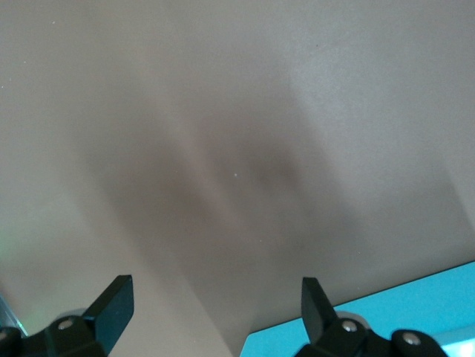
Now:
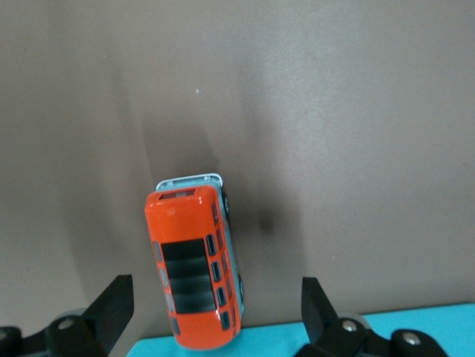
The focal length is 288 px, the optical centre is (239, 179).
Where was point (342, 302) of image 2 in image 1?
[376, 280]
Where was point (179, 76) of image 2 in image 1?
[222, 170]
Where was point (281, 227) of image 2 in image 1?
[316, 241]
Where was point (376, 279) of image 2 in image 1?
[395, 259]
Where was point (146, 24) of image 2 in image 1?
[194, 146]
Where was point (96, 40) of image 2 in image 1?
[169, 164]
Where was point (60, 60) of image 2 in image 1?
[154, 182]
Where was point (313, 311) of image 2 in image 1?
on the gripper
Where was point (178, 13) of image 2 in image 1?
[210, 135]
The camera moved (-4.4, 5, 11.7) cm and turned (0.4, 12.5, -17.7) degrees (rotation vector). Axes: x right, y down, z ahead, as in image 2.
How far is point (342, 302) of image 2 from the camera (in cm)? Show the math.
Match in image 1: (376, 280)
Lens distortion: small
Corrected for the turn = (376, 280) rotated by (-0.4, -12.5, 17.7) degrees = (272, 301)
Disparity in x = 272 - 342 = -70 px
Pixels from centre = 272 - 239 = 33 px
Depth = (focal length × move right - pixels from centre × move ahead) / disparity = (288 × (-4.4) - 33 × 11.7) / (-70) = (-1267.2 - 386.1) / (-70) = -1653.3 / (-70) = 23.6 cm
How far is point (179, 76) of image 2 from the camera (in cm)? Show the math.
Match in image 1: (222, 170)
Lens distortion: small
Corrected for the turn = (222, 170) rotated by (-0.4, -12.5, 17.7) degrees = (162, 157)
Disparity in y = 157 - 76 = 81 px
Pixels from centre = 157 - 179 = -22 px
Depth = (focal length × move down - pixels from centre × move ahead) / disparity = (288 × 5 - (-22) × 11.7) / 81 = (1440 - (-257.4)) / 81 = 1697.4 / 81 = 21.0 cm
